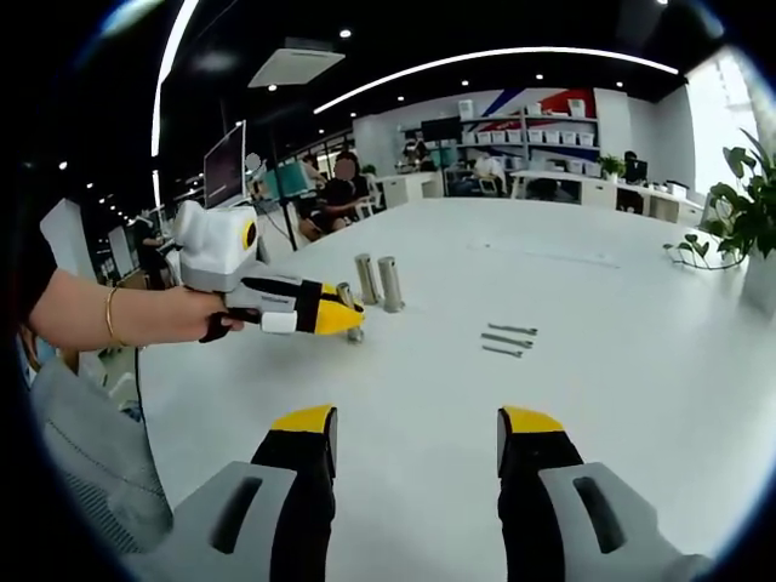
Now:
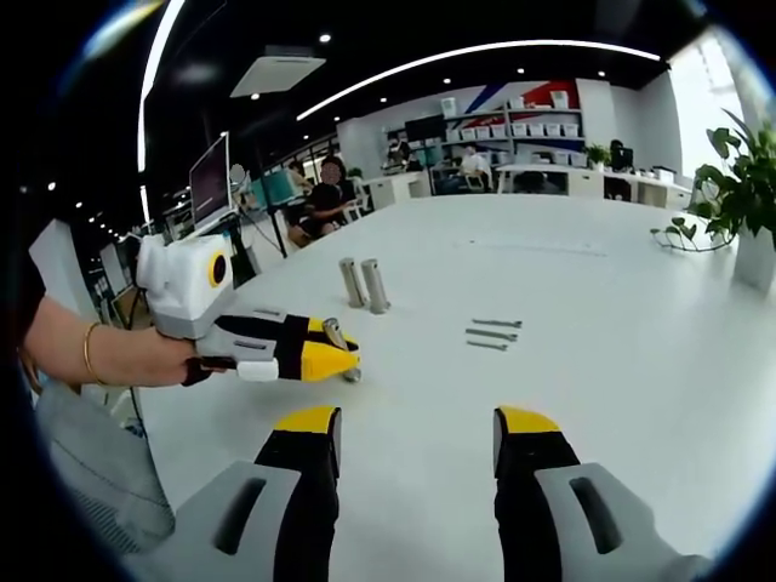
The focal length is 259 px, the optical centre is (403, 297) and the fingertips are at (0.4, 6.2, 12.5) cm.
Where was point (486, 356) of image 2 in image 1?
[500, 362]
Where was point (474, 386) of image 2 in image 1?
[484, 389]
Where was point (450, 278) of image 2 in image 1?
[465, 280]
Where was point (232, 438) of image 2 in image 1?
[236, 416]
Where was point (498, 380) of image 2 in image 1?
[510, 384]
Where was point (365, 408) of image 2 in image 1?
[368, 400]
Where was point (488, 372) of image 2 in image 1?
[500, 377]
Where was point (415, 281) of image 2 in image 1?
[429, 282]
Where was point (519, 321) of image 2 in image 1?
[534, 329]
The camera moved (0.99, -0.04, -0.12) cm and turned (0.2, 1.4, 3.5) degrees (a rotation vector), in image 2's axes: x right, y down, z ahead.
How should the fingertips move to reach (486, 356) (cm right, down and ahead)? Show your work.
Match in image 1: (500, 362)
Lens distortion: too large to triangulate
Depth ≈ 22.0 cm
Right of the camera ≈ 7.4 cm
Down from the camera ≈ 5.3 cm
From the fingertips = (right, down, depth) - fingertips = (7.4, 5.3, 22.0) - (0.4, 6.2, 12.5) = (7.0, -0.9, 9.5) cm
Would the fingertips close on that exact spot? no
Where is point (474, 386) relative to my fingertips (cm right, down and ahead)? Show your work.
Match in image 1: (484, 389)
Lens distortion: too large to triangulate
Depth ≈ 19.4 cm
Right of the camera ≈ 5.7 cm
Down from the camera ≈ 7.1 cm
From the fingertips = (right, down, depth) - fingertips = (5.7, 7.1, 19.4) - (0.4, 6.2, 12.5) = (5.3, 0.9, 6.9) cm
Would the fingertips close on that exact spot? no
